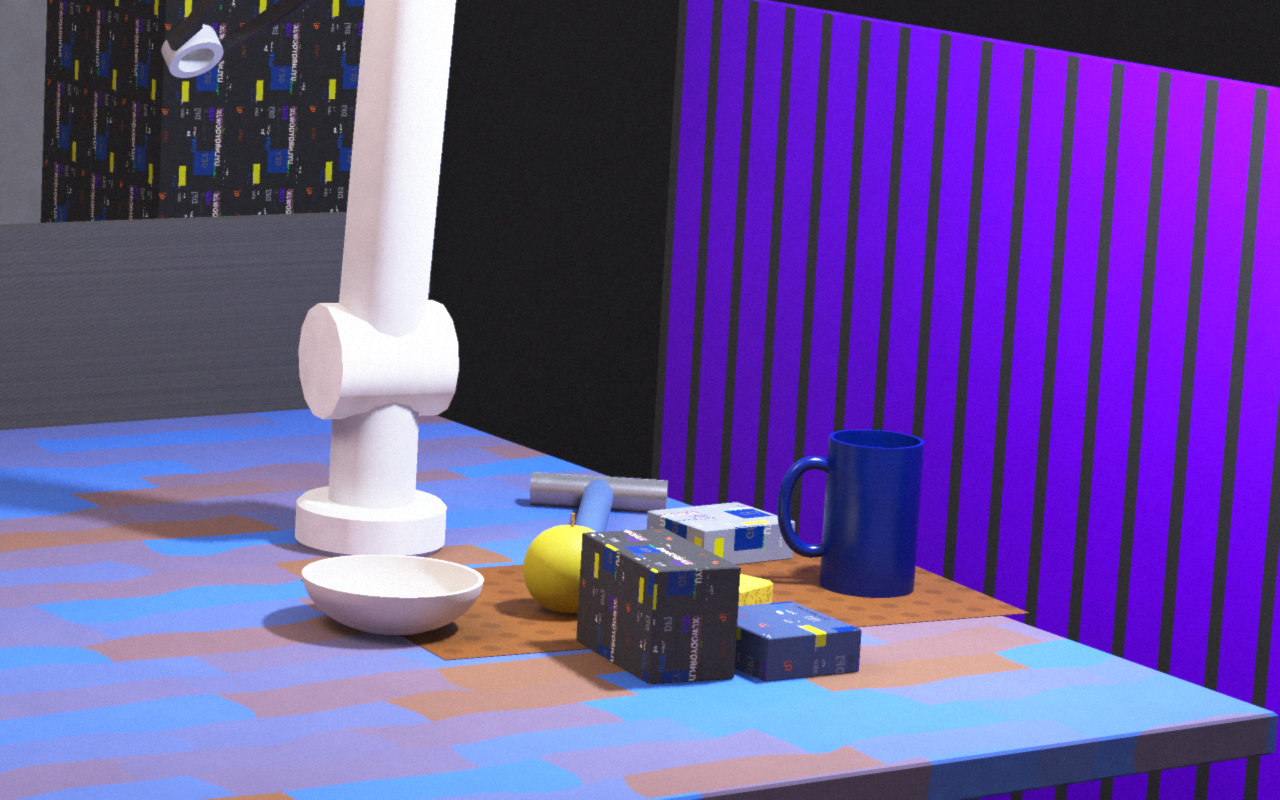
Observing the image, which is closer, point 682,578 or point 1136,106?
point 682,578

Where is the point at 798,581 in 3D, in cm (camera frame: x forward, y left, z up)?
(296.5, -12.0, -13.7)

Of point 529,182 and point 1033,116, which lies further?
point 529,182

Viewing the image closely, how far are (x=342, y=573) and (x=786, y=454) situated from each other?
2.891 ft

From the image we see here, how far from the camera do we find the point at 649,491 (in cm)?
316.2

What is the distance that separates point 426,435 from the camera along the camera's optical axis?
11.281 ft

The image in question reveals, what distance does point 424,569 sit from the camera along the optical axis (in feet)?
9.217

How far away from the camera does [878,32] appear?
3.456 metres

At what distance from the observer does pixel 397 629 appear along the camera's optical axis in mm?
2713

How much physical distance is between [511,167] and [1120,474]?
160.63 inches

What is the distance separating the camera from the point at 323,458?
331.6 cm

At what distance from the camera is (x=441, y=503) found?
300.4 centimetres

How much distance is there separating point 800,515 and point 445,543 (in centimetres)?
63.9

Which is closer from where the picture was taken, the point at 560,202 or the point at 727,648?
the point at 727,648

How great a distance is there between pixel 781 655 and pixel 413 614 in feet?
0.836

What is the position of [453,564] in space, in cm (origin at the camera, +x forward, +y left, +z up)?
(279.8, 13.3, -11.7)

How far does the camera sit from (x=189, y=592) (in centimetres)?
282.4
